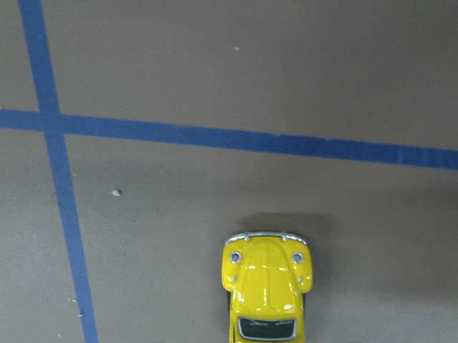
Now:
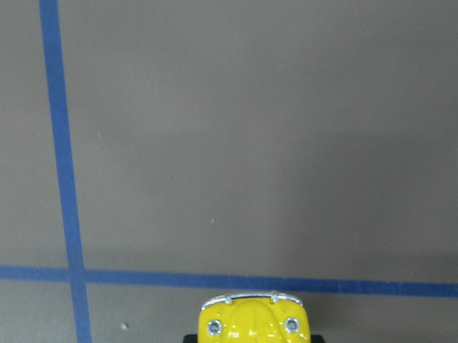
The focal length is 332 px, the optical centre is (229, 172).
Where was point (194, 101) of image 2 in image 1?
out of view
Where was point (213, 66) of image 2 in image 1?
out of view
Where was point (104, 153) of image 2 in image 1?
out of view
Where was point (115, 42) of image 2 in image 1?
out of view
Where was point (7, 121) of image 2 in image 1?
out of view
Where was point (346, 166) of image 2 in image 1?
out of view
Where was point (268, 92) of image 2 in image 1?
out of view
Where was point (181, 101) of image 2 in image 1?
out of view
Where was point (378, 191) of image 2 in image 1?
out of view
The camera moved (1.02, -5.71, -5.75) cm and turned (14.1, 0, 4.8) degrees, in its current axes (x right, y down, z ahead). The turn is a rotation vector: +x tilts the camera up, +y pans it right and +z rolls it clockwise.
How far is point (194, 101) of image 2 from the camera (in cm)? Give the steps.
In image 1: out of view, so can't triangulate
Depth: about 19.1 cm
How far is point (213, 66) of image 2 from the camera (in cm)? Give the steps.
In image 1: out of view, so can't triangulate
Depth: about 18.6 cm
